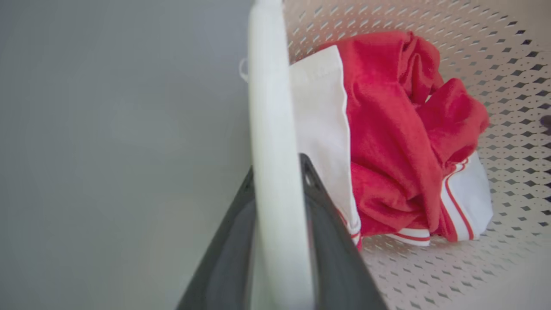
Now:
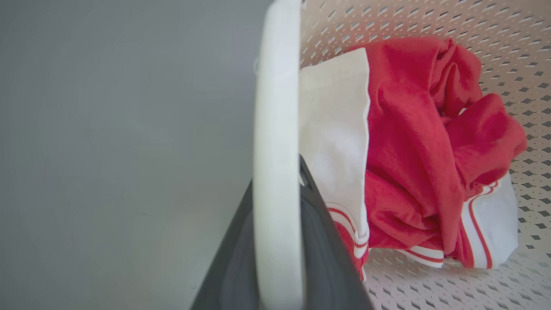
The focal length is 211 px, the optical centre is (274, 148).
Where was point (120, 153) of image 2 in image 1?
[64, 187]
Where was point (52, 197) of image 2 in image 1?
out of view
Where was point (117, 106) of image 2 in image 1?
[52, 116]
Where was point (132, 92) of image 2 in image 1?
[74, 93]
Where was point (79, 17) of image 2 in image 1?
out of view
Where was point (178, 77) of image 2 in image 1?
[144, 68]
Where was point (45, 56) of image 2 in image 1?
out of view
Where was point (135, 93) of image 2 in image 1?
[78, 94]
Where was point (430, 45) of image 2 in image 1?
moved
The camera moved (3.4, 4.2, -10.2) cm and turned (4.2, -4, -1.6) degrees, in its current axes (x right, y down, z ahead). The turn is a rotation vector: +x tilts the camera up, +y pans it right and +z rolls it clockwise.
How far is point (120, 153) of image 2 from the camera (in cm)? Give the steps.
Same point in image 1: (64, 187)
Lens distortion: too large to triangulate
Depth by eye ≈ 32.4 cm
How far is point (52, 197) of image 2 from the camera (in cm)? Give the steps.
Same point in image 1: out of view, so can't triangulate
Depth by eye ≈ 29.8 cm
